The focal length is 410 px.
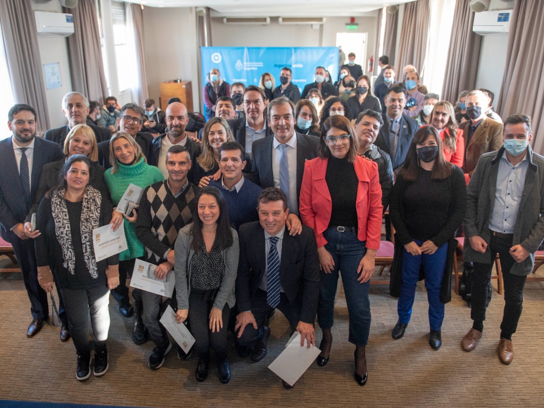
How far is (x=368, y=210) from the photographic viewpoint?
247cm

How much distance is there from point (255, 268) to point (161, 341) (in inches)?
32.4

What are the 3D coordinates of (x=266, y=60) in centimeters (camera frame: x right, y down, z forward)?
(-14, -341, 982)

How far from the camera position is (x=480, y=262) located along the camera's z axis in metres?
2.72

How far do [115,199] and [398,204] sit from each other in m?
1.84

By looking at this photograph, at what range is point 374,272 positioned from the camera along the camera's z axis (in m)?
3.94

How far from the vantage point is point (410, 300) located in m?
2.93

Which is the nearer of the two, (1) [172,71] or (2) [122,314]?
(2) [122,314]

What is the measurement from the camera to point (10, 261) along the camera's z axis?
4130 mm

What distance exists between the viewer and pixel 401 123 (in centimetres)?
377

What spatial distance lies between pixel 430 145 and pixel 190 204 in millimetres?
1511

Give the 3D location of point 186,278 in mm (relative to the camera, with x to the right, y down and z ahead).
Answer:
(-513, 449, 2486)

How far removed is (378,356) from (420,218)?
994 millimetres

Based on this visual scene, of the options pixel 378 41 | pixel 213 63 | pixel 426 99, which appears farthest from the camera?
pixel 378 41

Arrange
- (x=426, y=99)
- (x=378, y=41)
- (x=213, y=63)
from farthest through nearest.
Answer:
(x=378, y=41) > (x=213, y=63) > (x=426, y=99)

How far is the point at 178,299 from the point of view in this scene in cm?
248

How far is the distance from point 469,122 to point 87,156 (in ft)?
11.3

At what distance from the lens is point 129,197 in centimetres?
259

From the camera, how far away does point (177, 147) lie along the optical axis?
2494 millimetres

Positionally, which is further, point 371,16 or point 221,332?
point 371,16

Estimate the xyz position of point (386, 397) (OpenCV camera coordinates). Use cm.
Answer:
(69, 116, 248)

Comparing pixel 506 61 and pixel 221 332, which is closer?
pixel 221 332

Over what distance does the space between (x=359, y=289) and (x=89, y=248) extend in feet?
5.36
